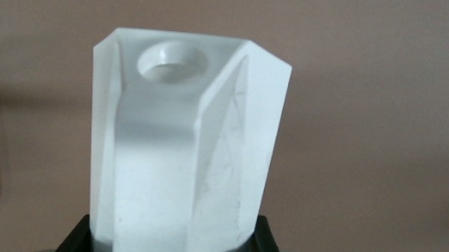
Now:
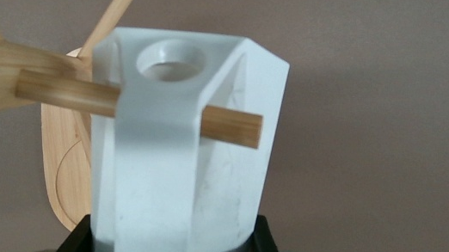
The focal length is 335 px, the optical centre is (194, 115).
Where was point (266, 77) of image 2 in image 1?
moved
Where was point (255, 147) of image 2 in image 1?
moved
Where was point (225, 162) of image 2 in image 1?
moved
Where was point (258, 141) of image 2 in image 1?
moved
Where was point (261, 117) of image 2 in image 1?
moved
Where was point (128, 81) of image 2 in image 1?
moved
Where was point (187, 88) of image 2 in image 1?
moved
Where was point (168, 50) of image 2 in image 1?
moved
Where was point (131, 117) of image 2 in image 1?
moved
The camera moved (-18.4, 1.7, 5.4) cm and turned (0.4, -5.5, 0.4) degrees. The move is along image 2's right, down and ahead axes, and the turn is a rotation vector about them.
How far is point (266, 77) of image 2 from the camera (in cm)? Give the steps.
In image 1: it moved, so can't triangulate
Estimated depth ≈ 14.3 cm
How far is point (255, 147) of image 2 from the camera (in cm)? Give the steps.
In image 1: it moved, so can't triangulate
Estimated depth ≈ 11.1 cm
